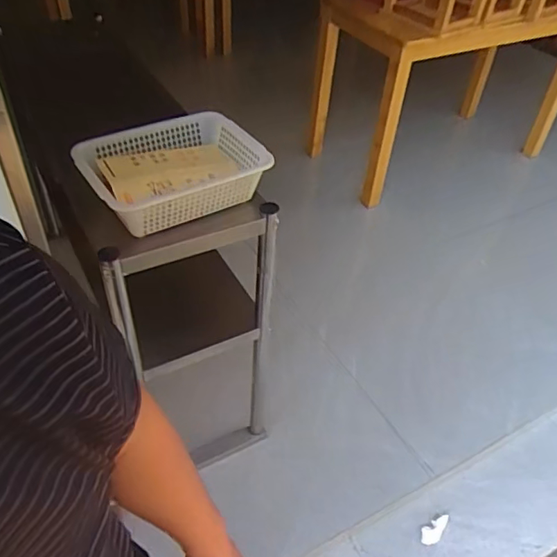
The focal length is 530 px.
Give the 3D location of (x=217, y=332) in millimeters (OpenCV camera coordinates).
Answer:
(-172, 152, 1483)

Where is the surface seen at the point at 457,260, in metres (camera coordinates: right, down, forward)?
(0.857, -0.084, 2.538)

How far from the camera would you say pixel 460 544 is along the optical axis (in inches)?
59.98

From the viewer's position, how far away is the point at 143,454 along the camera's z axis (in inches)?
18.57

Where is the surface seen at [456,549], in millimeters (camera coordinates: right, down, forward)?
(509, 778, 1513)

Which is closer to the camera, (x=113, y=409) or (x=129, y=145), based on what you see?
(x=113, y=409)

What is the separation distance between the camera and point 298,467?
1.73m

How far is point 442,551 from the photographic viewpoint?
1.51 m

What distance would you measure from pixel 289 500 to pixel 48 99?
154.9 centimetres

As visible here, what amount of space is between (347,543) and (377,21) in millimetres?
1950

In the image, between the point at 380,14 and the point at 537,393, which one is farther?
the point at 380,14

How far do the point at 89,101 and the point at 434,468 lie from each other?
5.390 ft

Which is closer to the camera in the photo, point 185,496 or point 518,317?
point 185,496

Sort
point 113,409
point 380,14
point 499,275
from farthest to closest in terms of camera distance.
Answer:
point 499,275 → point 380,14 → point 113,409

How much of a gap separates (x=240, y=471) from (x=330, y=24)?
1.92 m

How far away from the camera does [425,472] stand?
1.62 meters

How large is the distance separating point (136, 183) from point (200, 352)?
41.2 cm

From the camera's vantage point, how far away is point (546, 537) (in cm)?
155.8

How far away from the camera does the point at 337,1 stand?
7.554 ft

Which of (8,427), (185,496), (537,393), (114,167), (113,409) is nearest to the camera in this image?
(8,427)

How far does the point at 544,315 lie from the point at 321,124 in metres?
1.39

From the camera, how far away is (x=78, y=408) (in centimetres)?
25.0

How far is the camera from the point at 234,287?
1.42 meters
